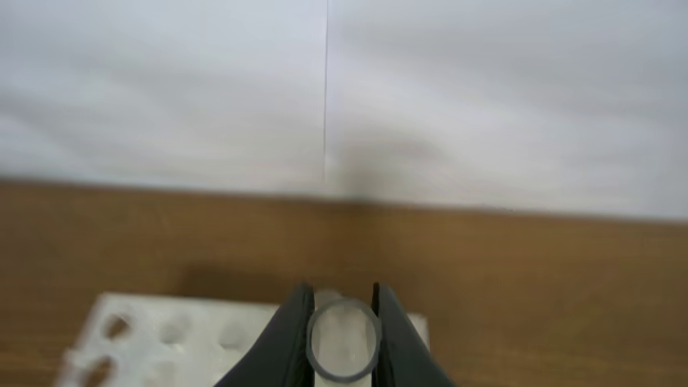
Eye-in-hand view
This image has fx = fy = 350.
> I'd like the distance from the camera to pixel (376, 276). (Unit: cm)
31.4 cm.
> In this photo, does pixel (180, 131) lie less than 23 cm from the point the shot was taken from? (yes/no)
No.
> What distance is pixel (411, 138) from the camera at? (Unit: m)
0.296 m.
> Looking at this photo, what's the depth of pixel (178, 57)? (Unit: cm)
24.3 cm.
